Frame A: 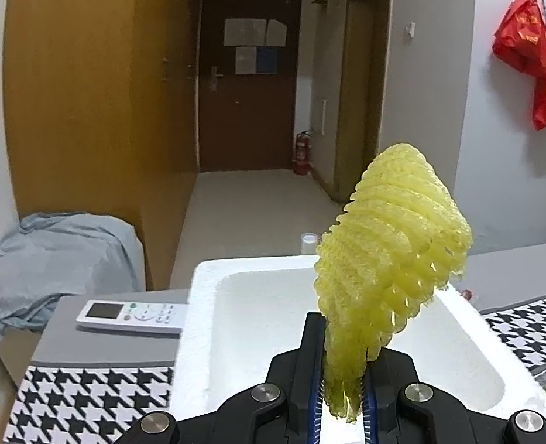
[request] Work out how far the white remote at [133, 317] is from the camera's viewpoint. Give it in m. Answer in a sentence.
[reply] I'd say 0.43 meters.
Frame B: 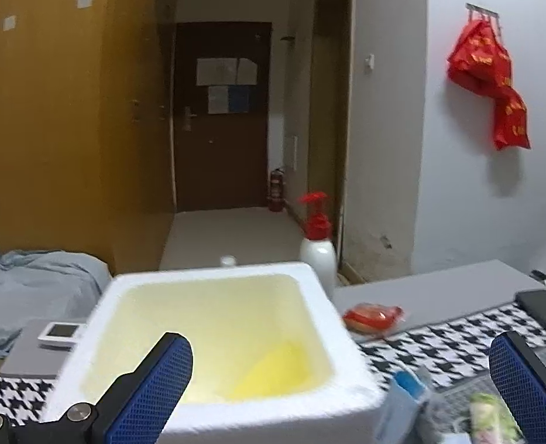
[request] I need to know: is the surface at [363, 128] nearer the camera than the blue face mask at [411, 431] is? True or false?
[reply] false
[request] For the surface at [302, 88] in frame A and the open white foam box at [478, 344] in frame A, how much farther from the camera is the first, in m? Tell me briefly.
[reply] Close to 3.54 meters.
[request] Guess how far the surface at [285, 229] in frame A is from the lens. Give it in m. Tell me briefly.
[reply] Roughly 2.56 meters from the viewpoint.
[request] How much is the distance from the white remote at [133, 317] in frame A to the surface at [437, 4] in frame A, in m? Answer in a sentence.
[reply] They're about 1.70 meters apart.
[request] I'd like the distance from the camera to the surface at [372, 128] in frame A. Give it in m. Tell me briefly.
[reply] Roughly 2.41 meters from the viewpoint.
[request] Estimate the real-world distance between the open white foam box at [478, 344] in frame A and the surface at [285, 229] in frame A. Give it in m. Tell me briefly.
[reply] Around 2.40 meters, point to point.
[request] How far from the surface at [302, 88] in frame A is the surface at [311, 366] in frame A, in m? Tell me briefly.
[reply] Best guess: 3.92 meters.
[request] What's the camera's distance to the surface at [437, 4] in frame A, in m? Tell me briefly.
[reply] Roughly 1.32 meters.
